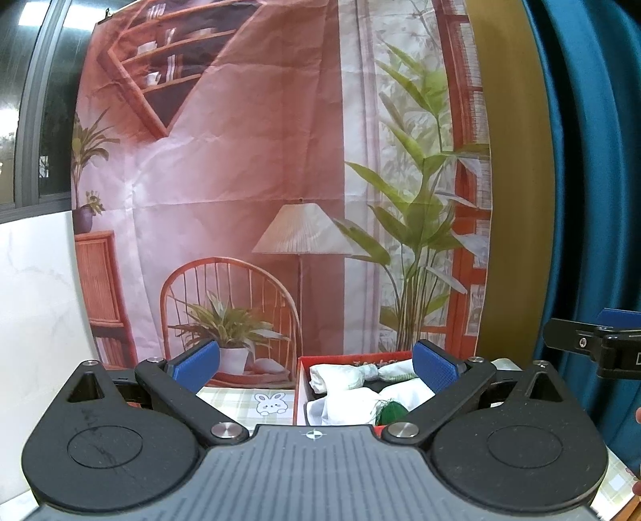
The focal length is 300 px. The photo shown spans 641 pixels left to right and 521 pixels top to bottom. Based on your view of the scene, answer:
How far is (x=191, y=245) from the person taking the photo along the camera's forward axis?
70.6cm

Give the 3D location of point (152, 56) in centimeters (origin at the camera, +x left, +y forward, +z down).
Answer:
(45.2, 58.0, -57.9)

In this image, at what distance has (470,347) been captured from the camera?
2.373 ft

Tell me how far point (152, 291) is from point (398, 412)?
68.2cm

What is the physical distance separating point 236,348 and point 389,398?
46.1 cm

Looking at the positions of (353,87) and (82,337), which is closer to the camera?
(353,87)

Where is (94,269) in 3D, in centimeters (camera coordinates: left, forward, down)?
(66.3, 71.5, 1.6)

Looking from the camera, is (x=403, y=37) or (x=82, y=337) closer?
(x=403, y=37)

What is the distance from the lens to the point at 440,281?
27.33 inches

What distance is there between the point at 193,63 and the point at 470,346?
42.01 inches

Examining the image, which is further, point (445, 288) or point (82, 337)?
point (82, 337)

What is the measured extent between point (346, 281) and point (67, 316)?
3.448ft

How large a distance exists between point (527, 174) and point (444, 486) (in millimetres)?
865

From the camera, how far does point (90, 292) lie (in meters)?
0.733

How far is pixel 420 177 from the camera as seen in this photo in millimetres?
647

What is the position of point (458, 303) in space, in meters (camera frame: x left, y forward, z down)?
(-0.372, 0.701, 0.100)

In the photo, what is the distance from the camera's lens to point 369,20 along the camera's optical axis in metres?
0.558

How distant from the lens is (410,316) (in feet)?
2.357

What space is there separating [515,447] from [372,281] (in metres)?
0.672

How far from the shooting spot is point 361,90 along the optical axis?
1.999 feet

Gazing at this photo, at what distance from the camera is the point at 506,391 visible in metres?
0.077
